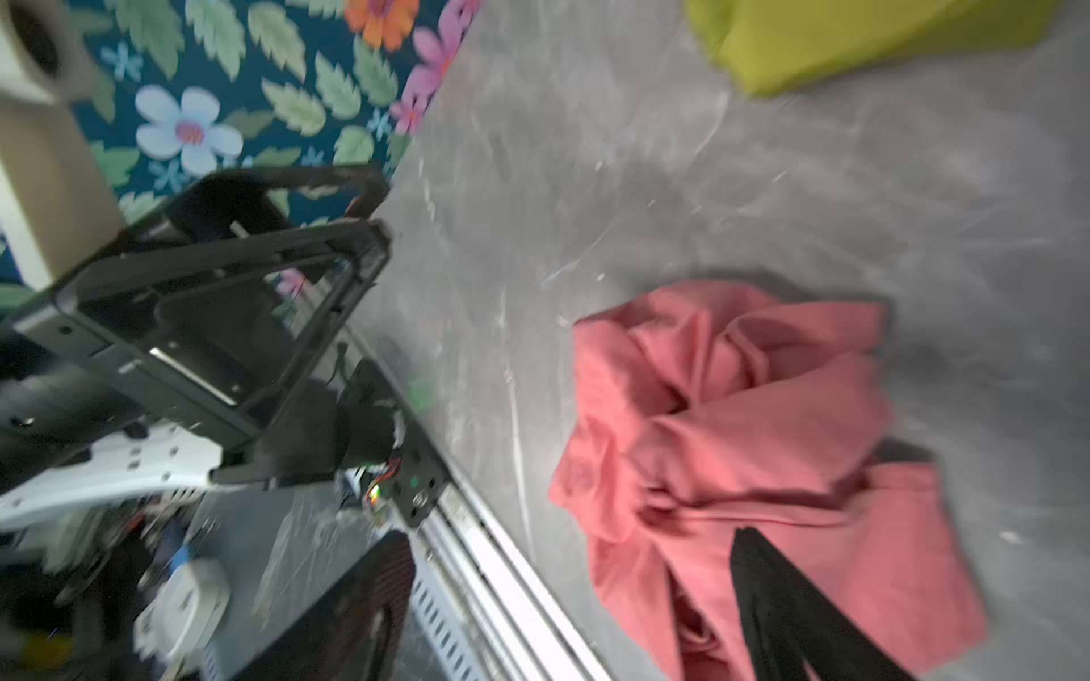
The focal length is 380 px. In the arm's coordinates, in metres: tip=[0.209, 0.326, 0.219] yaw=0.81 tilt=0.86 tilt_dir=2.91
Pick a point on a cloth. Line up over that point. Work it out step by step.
Cloth: pixel (736, 415)
Going straight down, the gripper lands at: (685, 487)
Gap right in the picture ≈ 0.028 m
Gap up in the picture ≈ 0.035 m
Picture right, in the arm's axes = (cos(yaw), sin(yaw)) = (cos(0.81), sin(0.81)) = (0.689, 0.724)
Picture up, in the arm's axes = (-sin(yaw), cos(yaw)) = (-0.724, 0.689)
Move = gap right · picture right + gap up · picture up = 0.028 · (0.689, 0.724) + 0.035 · (-0.724, 0.689) = (-0.006, 0.044) m
Goal = tip + move = (0.209, 0.326) + (-0.006, 0.044) = (0.203, 0.370) m
Length of the move = √((-0.006)² + 0.044²) = 0.044 m
Already lined up (within 0.02 m)? 0.044 ≥ 0.02, so no
